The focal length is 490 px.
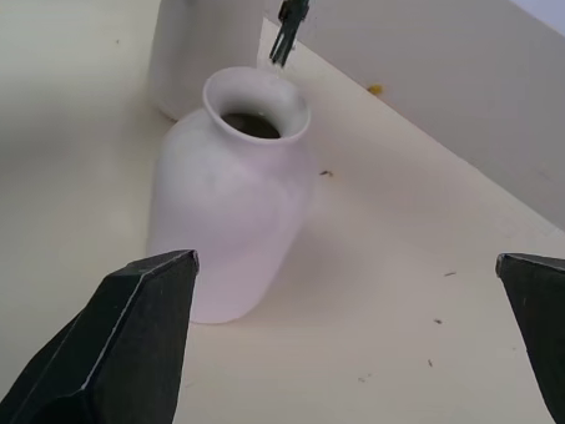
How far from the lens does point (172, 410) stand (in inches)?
3.38

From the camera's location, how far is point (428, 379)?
29.1cm

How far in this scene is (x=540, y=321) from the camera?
8.6 cm

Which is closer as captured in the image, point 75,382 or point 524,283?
point 75,382

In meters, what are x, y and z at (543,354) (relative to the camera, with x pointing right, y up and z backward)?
(0.046, -0.025, -0.085)

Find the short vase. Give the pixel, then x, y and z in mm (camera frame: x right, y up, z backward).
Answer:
(230, 205), at (-22, 3, -210)

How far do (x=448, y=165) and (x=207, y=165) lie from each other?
0.29 meters

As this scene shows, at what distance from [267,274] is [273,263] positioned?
11 mm

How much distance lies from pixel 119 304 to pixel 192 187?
0.469 feet

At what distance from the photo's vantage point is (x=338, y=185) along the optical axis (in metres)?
0.38

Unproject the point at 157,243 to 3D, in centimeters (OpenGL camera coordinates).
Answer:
(-6.3, -1.6, -25.7)

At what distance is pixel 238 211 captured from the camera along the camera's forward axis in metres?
0.21

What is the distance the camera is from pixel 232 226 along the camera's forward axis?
21.7 cm

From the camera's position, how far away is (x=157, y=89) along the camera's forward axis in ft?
1.17

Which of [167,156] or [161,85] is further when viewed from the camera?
[161,85]

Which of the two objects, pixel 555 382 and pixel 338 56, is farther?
pixel 338 56

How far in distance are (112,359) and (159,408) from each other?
0.02 metres

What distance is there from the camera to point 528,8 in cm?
66.1
